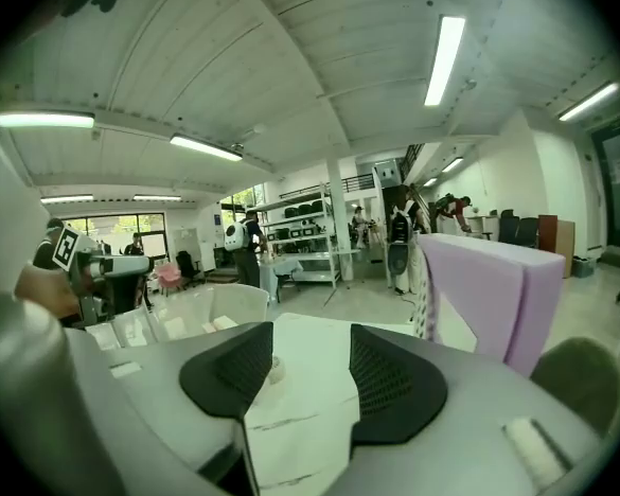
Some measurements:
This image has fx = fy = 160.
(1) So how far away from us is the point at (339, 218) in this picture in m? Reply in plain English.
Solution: By my estimate, the point at (339, 218) is 3.27m from the camera.
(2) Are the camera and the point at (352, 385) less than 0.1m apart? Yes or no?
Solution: no
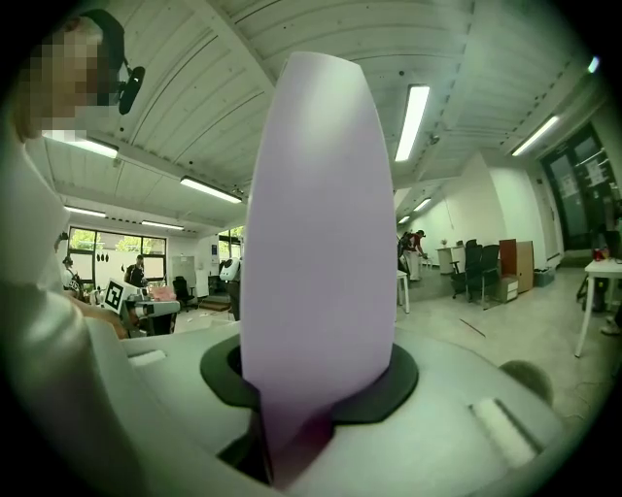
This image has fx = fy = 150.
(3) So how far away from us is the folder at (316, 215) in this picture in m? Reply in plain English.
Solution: By my estimate, the folder at (316, 215) is 0.04m from the camera.
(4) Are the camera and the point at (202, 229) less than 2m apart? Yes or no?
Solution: no
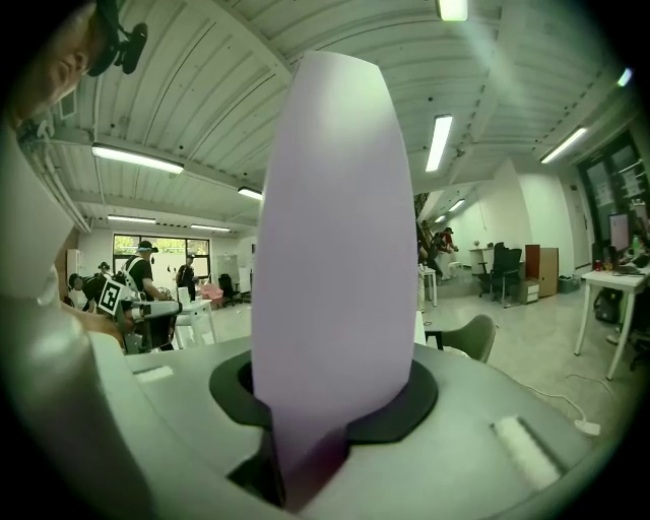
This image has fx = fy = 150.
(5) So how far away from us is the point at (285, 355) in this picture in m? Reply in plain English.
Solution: By my estimate, the point at (285, 355) is 0.04m from the camera.
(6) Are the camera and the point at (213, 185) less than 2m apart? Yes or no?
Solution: no
